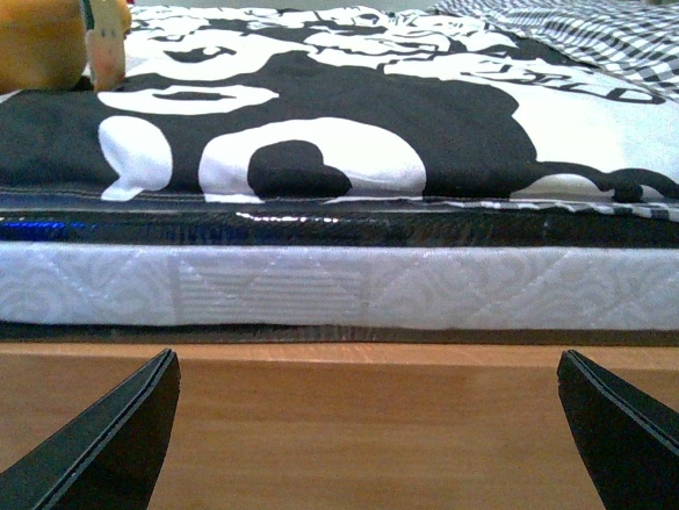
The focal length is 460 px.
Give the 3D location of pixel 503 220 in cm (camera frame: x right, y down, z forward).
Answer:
(8.3, -1.8, 23.6)

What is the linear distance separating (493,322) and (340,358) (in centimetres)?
8.9

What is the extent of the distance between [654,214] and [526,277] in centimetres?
7.0

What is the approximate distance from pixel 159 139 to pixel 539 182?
0.20 meters

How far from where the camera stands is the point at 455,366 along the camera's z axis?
0.25 metres

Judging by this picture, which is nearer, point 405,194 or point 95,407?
point 95,407

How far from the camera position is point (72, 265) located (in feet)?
0.77

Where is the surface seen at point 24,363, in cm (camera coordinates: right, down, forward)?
(-17.4, 6.0, 24.7)

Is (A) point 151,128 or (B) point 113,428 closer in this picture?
(B) point 113,428

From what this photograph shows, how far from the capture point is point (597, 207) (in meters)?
0.24

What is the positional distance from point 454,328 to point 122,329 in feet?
0.62

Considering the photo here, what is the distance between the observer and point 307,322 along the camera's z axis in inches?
10.18

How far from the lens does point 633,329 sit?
0.26 meters

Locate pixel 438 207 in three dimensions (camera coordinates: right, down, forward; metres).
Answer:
(0.051, -0.024, 0.239)

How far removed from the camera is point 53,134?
0.25 meters

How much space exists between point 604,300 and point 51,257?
0.30 m

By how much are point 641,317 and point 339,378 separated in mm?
173

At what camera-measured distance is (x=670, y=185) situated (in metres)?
0.24

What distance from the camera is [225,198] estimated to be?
242 mm

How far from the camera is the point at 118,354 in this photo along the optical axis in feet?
0.81

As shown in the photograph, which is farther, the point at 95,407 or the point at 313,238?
the point at 313,238
